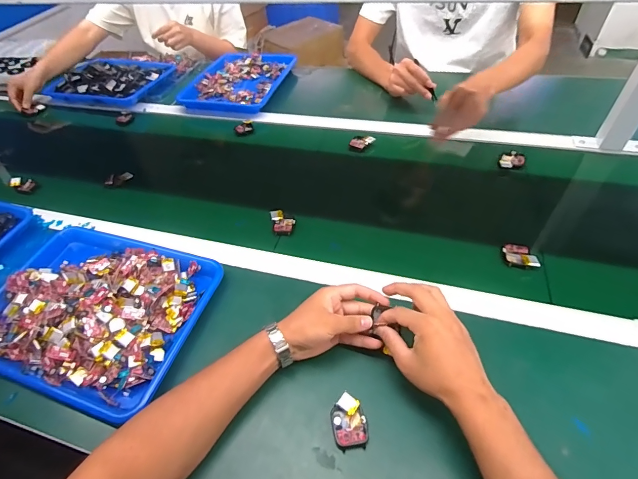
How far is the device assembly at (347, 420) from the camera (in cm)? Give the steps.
Edges: (345, 391), (353, 448)
True size ≈ 6.6 cm
Size in pixels = √((353 - 345)² + (448 - 391)²) = 58 px
Focal length ≈ 370 px
Depth = focal length · true size / size in pixels = 370 · 6.6 / 58 = 42.1 cm
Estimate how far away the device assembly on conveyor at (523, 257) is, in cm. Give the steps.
Edges: (502, 253), (538, 258)
True size ≈ 5.5 cm
Size in pixels = √((538 - 502)² + (258 - 253)²) = 36 px
Depth = focal length · true size / size in pixels = 370 · 5.5 / 36 = 56.5 cm
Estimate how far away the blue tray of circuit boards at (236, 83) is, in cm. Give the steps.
Edges: (176, 102), (295, 57)
True size ≈ 36.3 cm
Size in pixels = √((295 - 176)² + (102 - 57)²) = 127 px
Depth = focal length · true size / size in pixels = 370 · 36.3 / 127 = 105.8 cm
